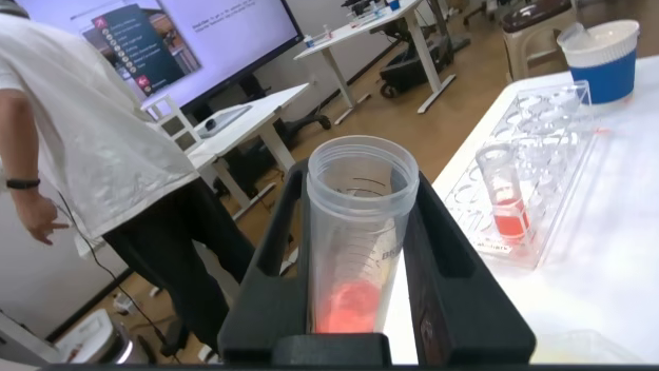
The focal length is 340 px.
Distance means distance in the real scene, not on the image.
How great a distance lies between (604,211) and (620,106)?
0.205 metres

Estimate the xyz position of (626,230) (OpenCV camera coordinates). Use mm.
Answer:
(277, 42, 317)

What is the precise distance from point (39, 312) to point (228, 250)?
2.258 meters

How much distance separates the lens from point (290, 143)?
3444 millimetres

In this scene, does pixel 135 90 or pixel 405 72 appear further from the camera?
pixel 405 72

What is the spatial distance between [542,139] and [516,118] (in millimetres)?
105

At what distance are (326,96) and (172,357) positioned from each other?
3127mm

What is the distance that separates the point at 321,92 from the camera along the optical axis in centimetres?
395.9

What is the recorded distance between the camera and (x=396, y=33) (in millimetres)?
2990

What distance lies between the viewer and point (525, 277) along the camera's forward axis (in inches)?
12.85

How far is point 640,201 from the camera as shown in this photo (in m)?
0.333

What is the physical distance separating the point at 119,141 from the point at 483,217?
34.74 inches

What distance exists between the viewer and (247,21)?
2.902 m

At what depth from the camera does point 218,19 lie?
2.745 metres

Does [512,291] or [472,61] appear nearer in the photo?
[512,291]

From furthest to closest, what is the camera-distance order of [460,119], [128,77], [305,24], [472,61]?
[305,24] > [472,61] > [128,77] > [460,119]

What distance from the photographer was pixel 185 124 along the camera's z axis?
67.61 inches

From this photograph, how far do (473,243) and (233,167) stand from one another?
8.869 ft

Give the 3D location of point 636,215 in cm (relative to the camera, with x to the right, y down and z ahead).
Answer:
(29.2, 2.9, 32.5)

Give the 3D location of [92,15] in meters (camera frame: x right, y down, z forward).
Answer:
(-1.564, -1.123, 2.203)

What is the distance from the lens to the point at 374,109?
3078 mm

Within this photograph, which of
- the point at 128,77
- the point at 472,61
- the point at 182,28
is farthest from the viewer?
the point at 472,61
